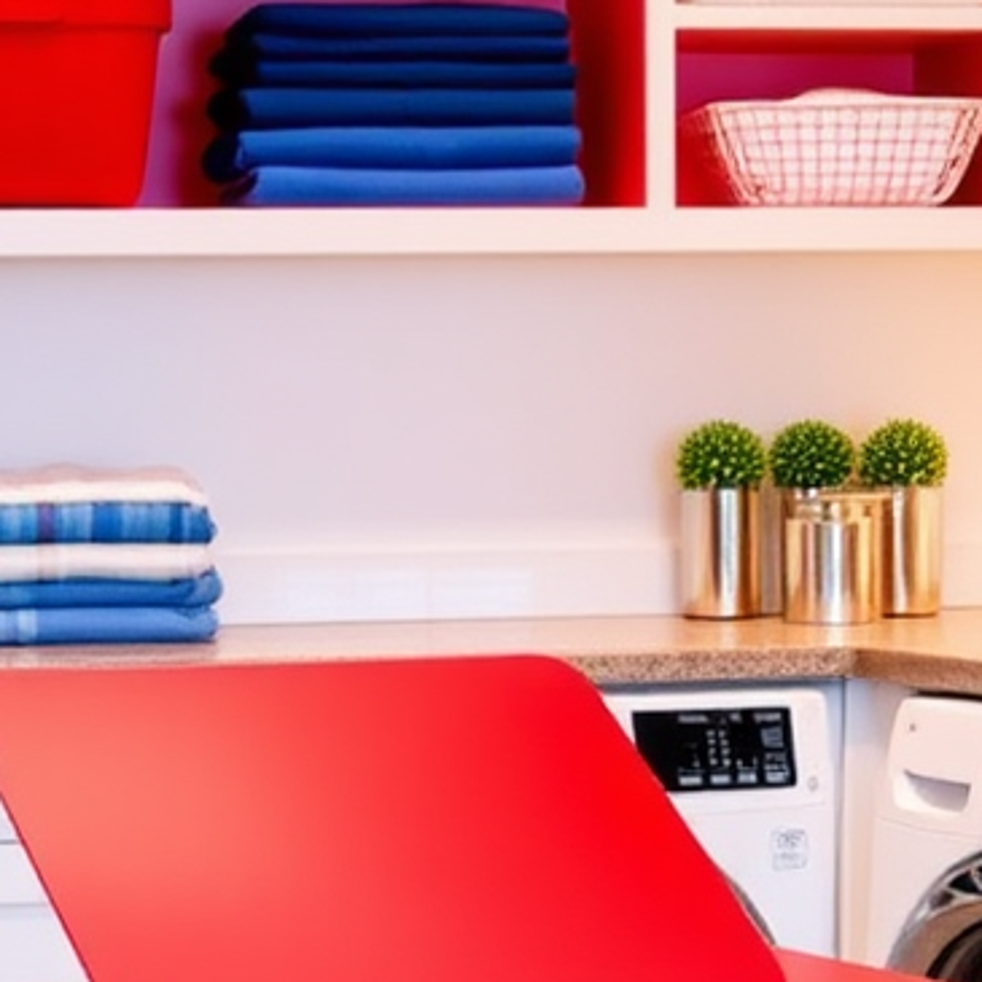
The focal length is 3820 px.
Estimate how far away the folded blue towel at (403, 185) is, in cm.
432.4
